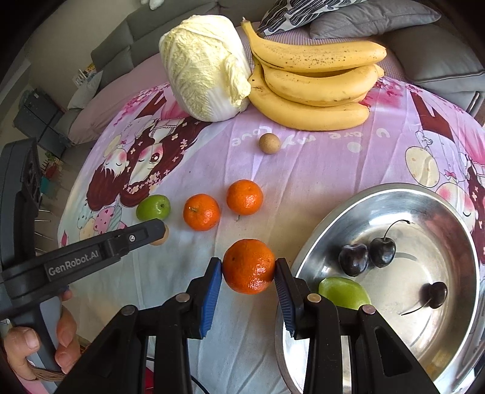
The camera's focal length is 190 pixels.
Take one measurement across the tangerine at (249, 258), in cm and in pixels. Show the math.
Real span ≈ 3.6 cm
Edge pixels: (244, 294), (252, 238)
Span in the image = √((252 − 244)² + (294 − 238)²) = 57 px
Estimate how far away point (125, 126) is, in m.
0.36
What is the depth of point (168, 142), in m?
0.28
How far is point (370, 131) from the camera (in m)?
0.19
